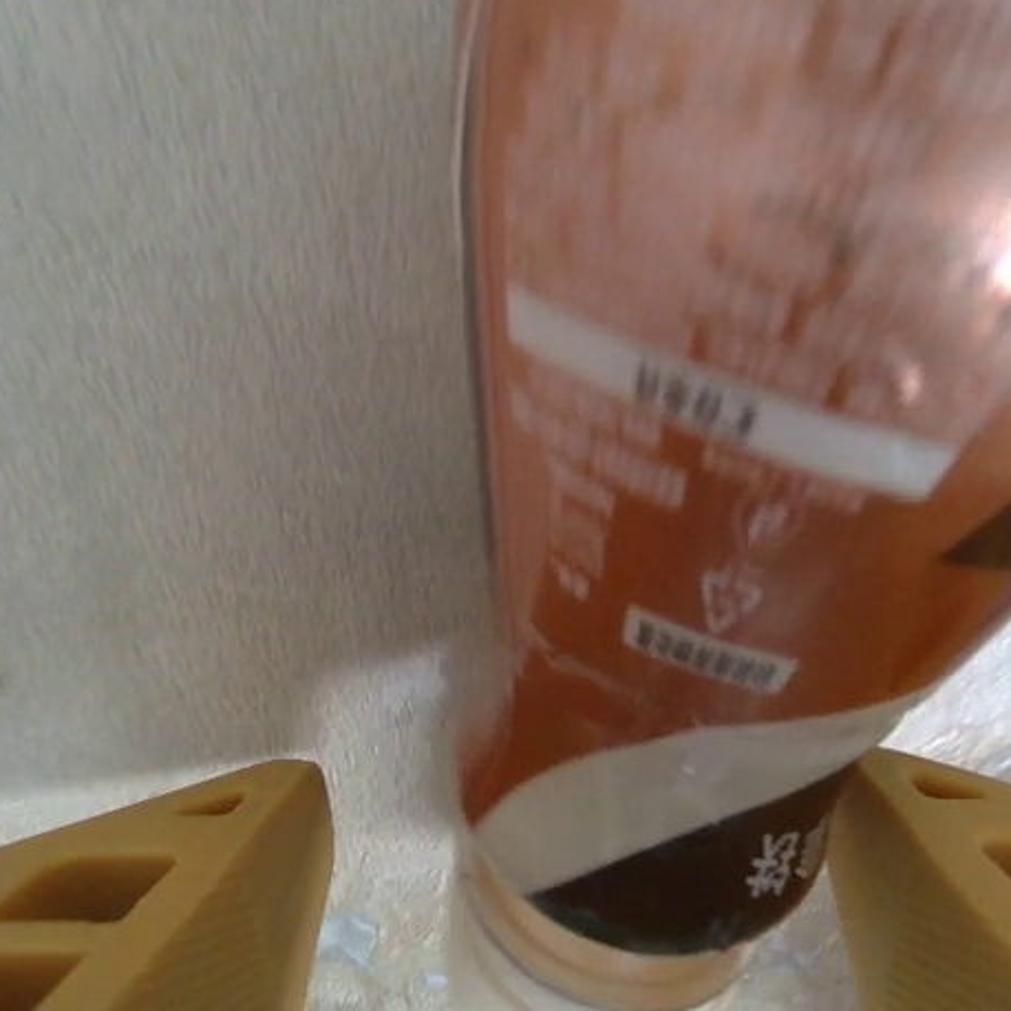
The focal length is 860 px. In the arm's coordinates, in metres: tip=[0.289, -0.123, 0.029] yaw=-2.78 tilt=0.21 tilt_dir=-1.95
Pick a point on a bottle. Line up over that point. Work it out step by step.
Bottle: at (749, 394)
Going straight down, the gripper lands at: (570, 789)
Offset right in the image ≈ 0.006 m
Offset up in the image ≈ 0.050 m
Image right, in the arm's axes = (cos(yaw), sin(yaw)) = (cos(-2.78), sin(-2.78)) = (-0.935, -0.354)
Image up, in the arm's axes = (-sin(yaw), cos(yaw)) = (0.354, -0.935)
Move = offset right × image right + offset up × image up = 0.006 × (-0.935, -0.354) + 0.050 × (0.354, -0.935) = (0.012, -0.049) m
Target = tip + move = (0.289, -0.123) + (0.012, -0.049) = (0.301, -0.172) m
Length of the move = √(0.012² + (-0.049)²) = 0.050 m
Lined up already (within 0.02 m)? 0.050 ≥ 0.02, so no
